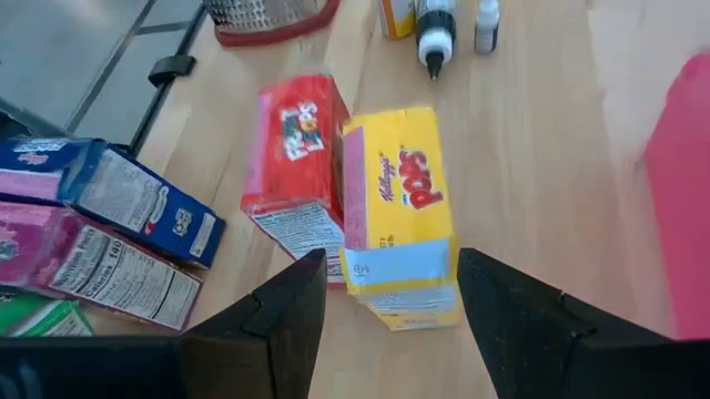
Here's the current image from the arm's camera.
depth from camera for the point at (x=369, y=232)
I need it in centimetres.
Answer:
12.3 cm
Find the depth of the point at (x=259, y=39). I need it in centimetres.
Answer:
39.4 cm
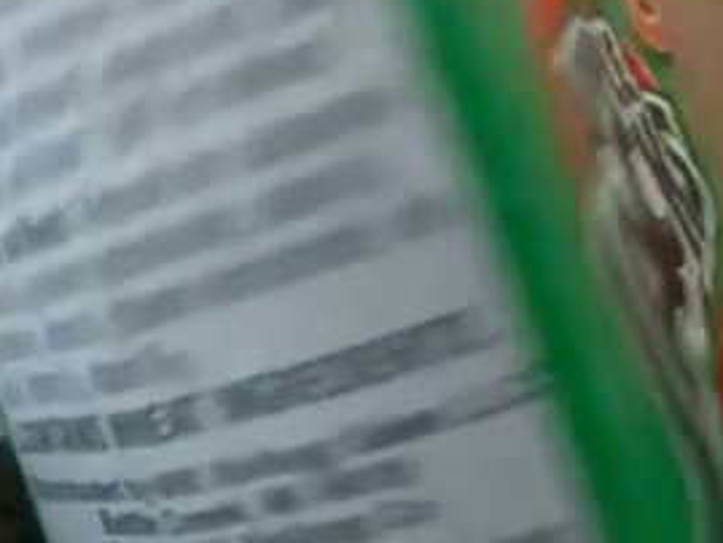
depth from camera for the point at (x=208, y=329)
I need it in centimetres.
Answer:
5.9 cm
Find the depth of the point at (x=1, y=525). I need it in centimetres.
Answer:
6.1 cm
